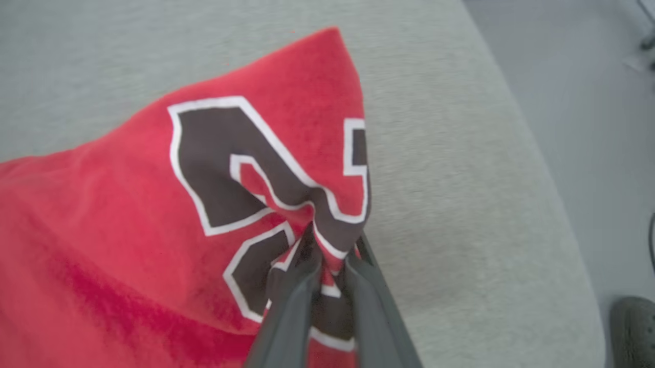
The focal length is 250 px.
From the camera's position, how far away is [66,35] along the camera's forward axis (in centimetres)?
20.8

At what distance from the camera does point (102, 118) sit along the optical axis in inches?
6.96

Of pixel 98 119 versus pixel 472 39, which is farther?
pixel 472 39

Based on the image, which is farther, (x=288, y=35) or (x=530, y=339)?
(x=288, y=35)

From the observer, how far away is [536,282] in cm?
16.5

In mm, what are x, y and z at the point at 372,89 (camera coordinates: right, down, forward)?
(36, -74, 198)

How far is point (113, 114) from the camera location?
0.584ft

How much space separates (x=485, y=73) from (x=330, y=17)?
0.145 metres

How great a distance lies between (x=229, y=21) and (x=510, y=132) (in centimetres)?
25.1

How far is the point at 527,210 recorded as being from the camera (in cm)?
18.0

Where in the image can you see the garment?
[154, 215]

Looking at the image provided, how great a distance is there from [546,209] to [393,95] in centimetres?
14.3

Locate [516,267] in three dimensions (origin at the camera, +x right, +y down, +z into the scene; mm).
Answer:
(128, 57, 167)

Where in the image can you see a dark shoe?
[634,326]

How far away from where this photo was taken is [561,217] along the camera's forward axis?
0.183 meters

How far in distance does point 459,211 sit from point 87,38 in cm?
33.2

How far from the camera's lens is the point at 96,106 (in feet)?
0.592

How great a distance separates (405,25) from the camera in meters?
0.227
